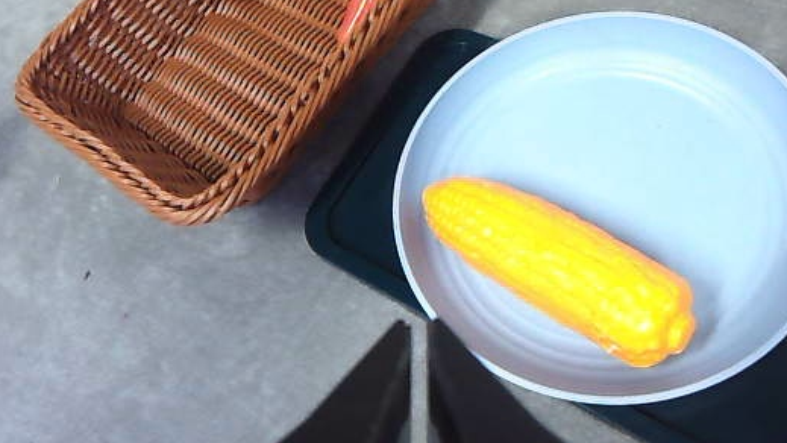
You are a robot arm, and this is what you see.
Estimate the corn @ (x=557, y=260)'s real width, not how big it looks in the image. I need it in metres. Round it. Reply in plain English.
From the image, the width of the corn @ (x=557, y=260) is estimated at 0.04 metres.
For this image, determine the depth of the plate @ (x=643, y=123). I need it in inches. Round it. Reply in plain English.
In this image, the depth of the plate @ (x=643, y=123) is roughly 14 inches.
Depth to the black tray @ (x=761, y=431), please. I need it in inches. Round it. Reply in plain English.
The range from the camera to the black tray @ (x=761, y=431) is 11 inches.
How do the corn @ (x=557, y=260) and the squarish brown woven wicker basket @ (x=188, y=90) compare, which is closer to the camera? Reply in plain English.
Of the corn @ (x=557, y=260) and the squarish brown woven wicker basket @ (x=188, y=90), the camera is closer to the corn.
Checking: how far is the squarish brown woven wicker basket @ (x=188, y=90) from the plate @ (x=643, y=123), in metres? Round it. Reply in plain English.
The direct distance between the squarish brown woven wicker basket @ (x=188, y=90) and the plate @ (x=643, y=123) works out to 0.28 metres.
